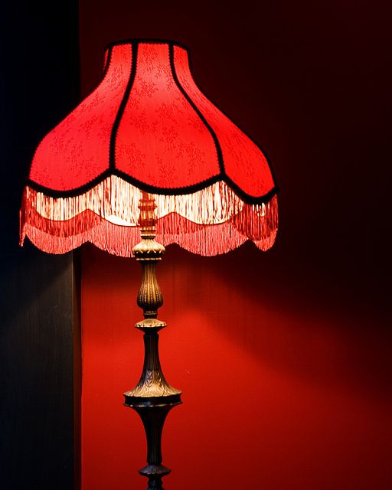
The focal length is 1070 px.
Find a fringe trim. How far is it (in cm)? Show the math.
Location: (174, 219)
Edge pixels: (21, 219), (276, 221)
Apparent size = √((276 - 21)² + (221 - 219)²) = 255 px
Physical size ≈ 48.0 cm
Distance from the camera = focal length × physical size / apparent size = 1070 × 48.0 / 255 = 201.4 cm
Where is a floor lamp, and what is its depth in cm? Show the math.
Location: (149, 189)
Edge pixels: (140, 39), (155, 486)
Apparent size = √((155 - 140)² + (486 - 39)²) = 447 px
Physical size ≈ 81.5 cm
Distance from the camera = focal length × physical size / apparent size = 1070 × 81.5 / 447 = 195.1 cm
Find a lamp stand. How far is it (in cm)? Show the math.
Location: (151, 374)
Edge pixels: (145, 192), (154, 486)
Apparent size = √((154 - 145)² + (486 - 192)²) = 294 px
Physical size ≈ 56.1 cm
Distance from the camera = focal length × physical size / apparent size = 1070 × 56.1 / 294 = 204.2 cm
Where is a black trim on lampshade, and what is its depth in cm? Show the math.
Location: (152, 189)
Edge pixels: (26, 184), (276, 191)
Apparent size = √((276 - 26)² + (191 - 184)²) = 250 px
Physical size ≈ 43.6 cm
Distance from the camera = focal length × physical size / apparent size = 1070 × 43.6 / 250 = 186.6 cm
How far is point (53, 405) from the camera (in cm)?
226.8
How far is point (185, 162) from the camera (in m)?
1.88
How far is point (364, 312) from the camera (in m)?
2.33
